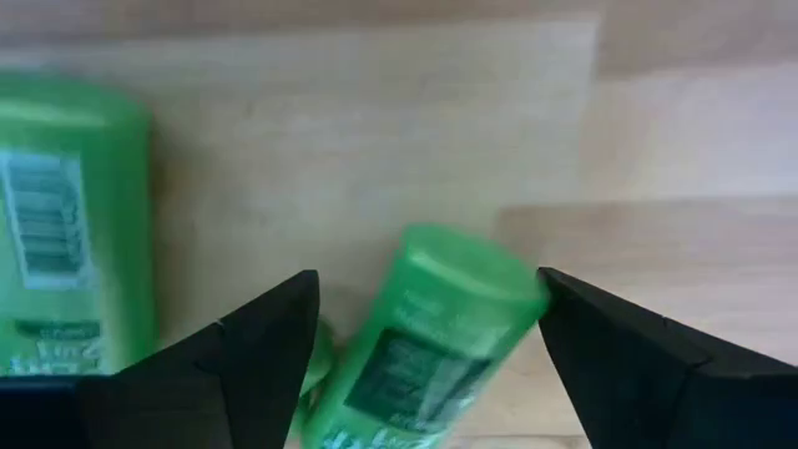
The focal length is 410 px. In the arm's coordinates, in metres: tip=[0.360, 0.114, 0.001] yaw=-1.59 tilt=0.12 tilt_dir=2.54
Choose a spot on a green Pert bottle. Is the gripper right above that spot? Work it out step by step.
Green Pert bottle: pixel (461, 303)
Going straight down, the gripper lands at: (436, 292)
Error right in the picture ≈ 0.005 m
Error up in the picture ≈ 0.009 m (measured parallel to the ground, though from here the point appears below the landing spot)
Picture right, in the arm's axes = (cos(yaw), sin(yaw)) = (cos(-1.59), sin(-1.59)) = (-0.019, -1.000)
Picture up, in the arm's axes = (-sin(yaw), cos(yaw)) = (1.000, -0.019)
Move = error right * picture right + error up * picture up = 0.005 * (-0.019, -1.000) + 0.009 * (1.000, -0.019) = (0.009, -0.005) m
Goal = tip + move = (0.360, 0.114) + (0.009, -0.005) = (0.369, 0.109) m
Distance to move = sqrt(0.009^2 + (-0.005)^2) = 0.010 m
Lined up (within 0.02 m)? 0.010 < 0.02, so yes
